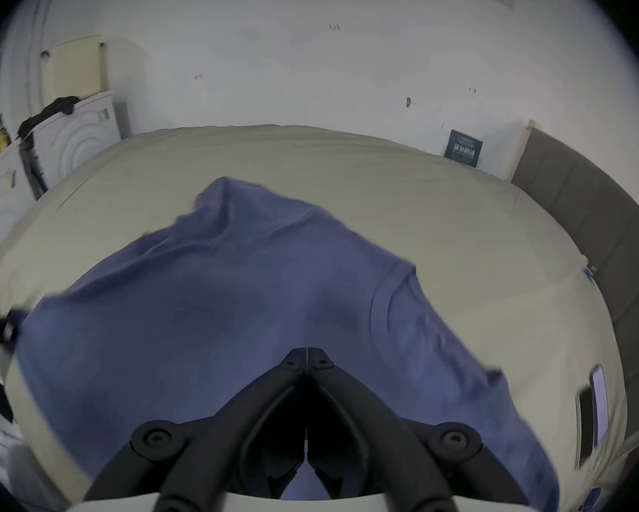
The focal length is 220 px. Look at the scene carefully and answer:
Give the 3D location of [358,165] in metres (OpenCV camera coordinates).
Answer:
(0.091, -0.209, 0.473)

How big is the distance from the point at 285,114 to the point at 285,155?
1.575 feet

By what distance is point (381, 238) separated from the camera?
29.3cm

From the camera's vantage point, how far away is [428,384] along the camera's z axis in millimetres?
171

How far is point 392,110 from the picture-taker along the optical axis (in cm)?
70.9

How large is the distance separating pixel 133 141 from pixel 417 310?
4.262 ft

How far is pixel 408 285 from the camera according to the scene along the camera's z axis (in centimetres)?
23.8

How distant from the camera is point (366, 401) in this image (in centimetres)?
6.3

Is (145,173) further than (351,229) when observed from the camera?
Yes

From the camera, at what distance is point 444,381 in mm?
170

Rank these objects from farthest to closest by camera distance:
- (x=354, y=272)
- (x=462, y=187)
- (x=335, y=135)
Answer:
(x=335, y=135) > (x=462, y=187) > (x=354, y=272)

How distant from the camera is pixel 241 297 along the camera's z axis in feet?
0.692

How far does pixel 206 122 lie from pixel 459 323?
120.5 centimetres

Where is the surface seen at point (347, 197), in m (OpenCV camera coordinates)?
(0.049, -0.100, 0.363)

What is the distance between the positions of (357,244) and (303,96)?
790mm

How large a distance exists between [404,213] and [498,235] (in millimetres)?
212

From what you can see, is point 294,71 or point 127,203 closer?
point 127,203

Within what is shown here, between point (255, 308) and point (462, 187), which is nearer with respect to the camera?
point (255, 308)

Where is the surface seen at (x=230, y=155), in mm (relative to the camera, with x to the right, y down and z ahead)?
(-222, -256, 482)

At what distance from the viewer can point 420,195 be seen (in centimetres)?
39.9

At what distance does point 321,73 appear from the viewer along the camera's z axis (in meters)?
0.653

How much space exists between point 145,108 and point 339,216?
1374mm

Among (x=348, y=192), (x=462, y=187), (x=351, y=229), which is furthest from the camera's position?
(x=462, y=187)
